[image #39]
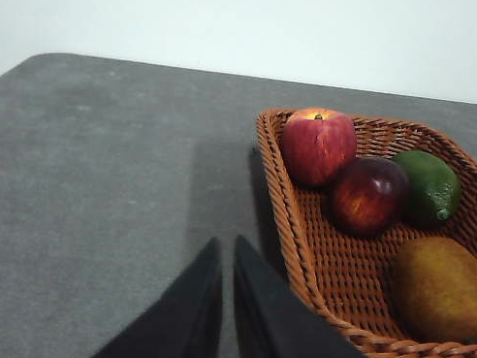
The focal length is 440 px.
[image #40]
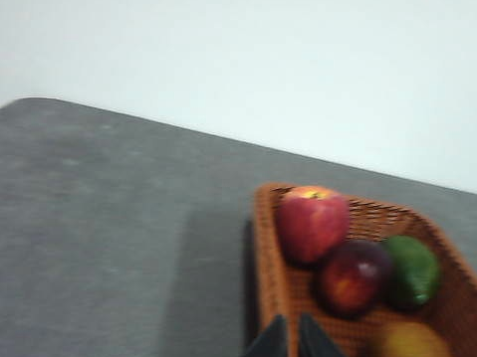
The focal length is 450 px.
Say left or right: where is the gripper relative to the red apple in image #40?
left
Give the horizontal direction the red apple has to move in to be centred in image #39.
left
